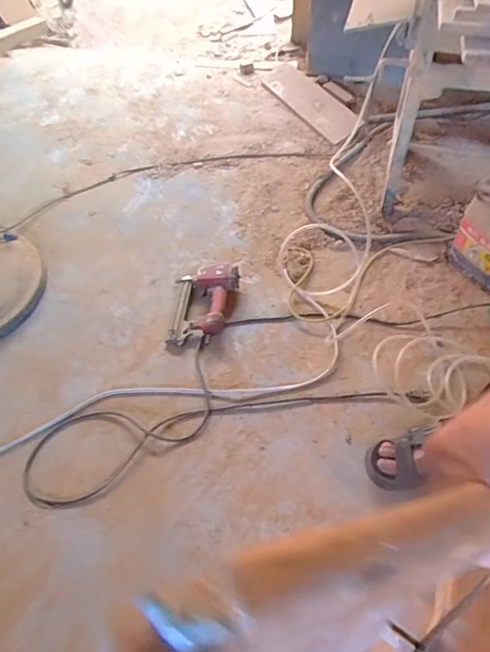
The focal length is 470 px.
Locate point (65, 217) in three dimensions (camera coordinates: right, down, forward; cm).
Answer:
(-53.5, -32.2, 140.5)

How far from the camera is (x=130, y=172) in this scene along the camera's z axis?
5.008ft

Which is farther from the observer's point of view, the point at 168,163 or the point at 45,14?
the point at 45,14

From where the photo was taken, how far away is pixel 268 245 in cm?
136.2

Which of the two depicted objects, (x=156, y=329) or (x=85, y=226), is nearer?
(x=156, y=329)

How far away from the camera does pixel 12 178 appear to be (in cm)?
145.6

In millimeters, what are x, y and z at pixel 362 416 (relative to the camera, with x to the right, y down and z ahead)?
(258, 200, 1039)

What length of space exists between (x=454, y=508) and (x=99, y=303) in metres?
1.159

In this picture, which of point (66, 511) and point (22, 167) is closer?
point (66, 511)

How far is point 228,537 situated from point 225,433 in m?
0.212

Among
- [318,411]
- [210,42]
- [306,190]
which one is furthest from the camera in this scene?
[210,42]

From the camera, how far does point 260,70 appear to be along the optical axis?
6.268ft

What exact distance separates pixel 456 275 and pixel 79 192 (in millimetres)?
1143

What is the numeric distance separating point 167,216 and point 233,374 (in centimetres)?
58.6

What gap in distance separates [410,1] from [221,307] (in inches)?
33.73

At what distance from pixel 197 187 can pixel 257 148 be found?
11.52 inches

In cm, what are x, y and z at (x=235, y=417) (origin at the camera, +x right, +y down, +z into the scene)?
(-2.1, 20.2, 104.2)

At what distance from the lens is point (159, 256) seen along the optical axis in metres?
1.325

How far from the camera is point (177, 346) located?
114.8 centimetres

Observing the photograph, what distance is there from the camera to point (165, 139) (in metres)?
1.632

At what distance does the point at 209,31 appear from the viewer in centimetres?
222.6

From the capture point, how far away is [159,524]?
0.895 m

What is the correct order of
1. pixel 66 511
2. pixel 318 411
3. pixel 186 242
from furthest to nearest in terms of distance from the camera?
pixel 186 242, pixel 318 411, pixel 66 511
